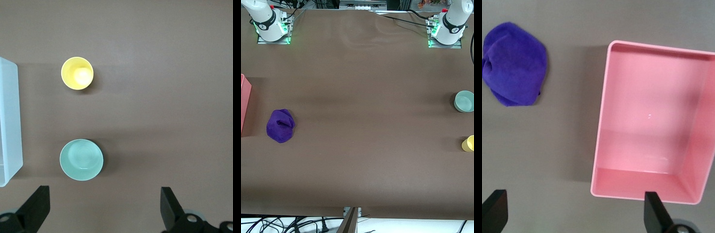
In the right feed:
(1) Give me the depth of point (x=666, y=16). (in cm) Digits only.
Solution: 48.0
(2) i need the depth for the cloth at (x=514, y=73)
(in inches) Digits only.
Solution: 18.0
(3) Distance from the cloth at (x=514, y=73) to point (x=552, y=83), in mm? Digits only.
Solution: 92
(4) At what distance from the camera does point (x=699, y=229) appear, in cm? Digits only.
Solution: 67.0
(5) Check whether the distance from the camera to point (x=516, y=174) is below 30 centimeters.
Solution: Nope.
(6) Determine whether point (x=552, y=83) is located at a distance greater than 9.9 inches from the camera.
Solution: Yep.
